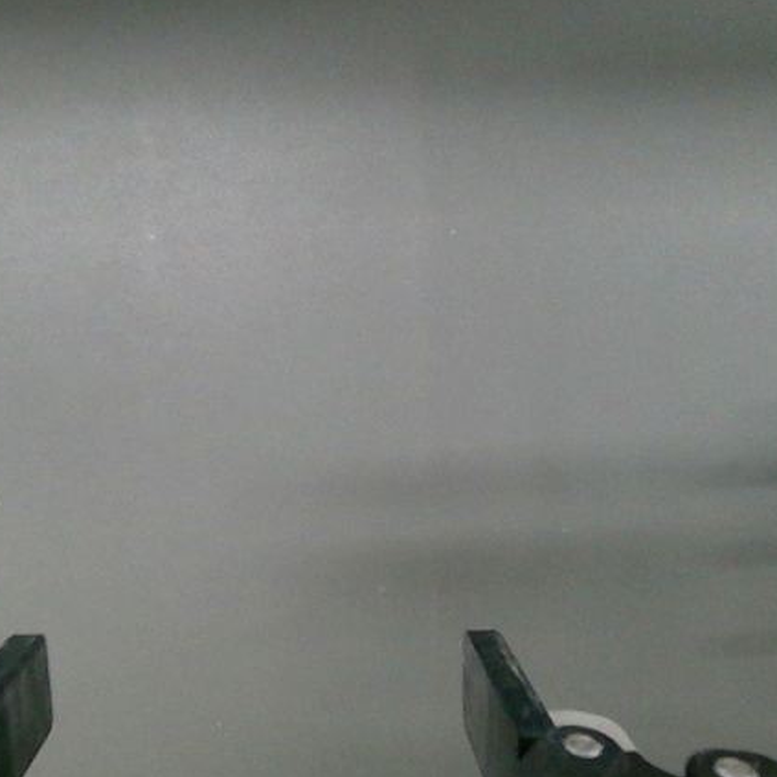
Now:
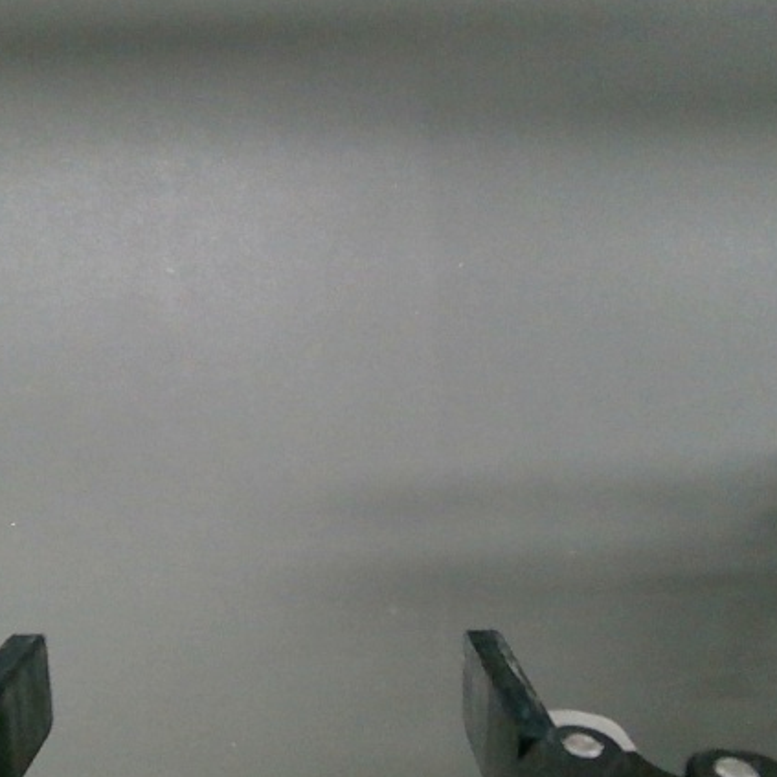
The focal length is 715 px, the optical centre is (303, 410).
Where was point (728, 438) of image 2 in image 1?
[730, 410]
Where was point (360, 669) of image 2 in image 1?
[352, 651]
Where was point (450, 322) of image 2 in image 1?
[444, 290]
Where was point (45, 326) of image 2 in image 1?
[21, 295]
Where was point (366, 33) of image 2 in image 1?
out of view
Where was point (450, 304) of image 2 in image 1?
[444, 271]
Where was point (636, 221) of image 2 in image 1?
[636, 185]
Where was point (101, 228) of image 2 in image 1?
[80, 193]
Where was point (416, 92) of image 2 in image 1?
[407, 50]
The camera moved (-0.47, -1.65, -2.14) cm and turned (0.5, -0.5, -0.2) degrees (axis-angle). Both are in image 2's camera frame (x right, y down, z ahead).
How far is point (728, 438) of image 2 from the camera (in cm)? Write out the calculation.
Same point in image 1: (730, 410)
Lens distortion: small
Without the rotation = (730, 410) rotated by (-0.5, 0.5, 0.2) degrees = (739, 418)
Shift in y = 418 - 438 = -20 px
Pixels from centre = 418 - 410 = 8 px
Depth = (focal length × move down - pixels from centre × move ahead) / shift = (715 × (-1.65) - 8 × (-2.14)) / (-20) = (-1179.75 - (-17.12)) / (-20) = -1162.63 / (-20) = 58.1 cm
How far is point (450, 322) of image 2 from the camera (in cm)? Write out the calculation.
Same point in image 1: (444, 290)
Lens distortion: small
Without the rotation = (444, 290) rotated by (-0.5, 0.5, 0.2) degrees = (451, 297)
Shift in y = 297 - 322 = -25 px
Pixels from centre = 297 - 410 = -113 px
Depth = (focal length × move down - pixels from centre × move ahead) / shift = (715 × (-1.65) - (-113) × (-2.14)) / (-25) = (-1179.75 - 241.82) / (-25) = -1421.57 / (-25) = 56.9 cm
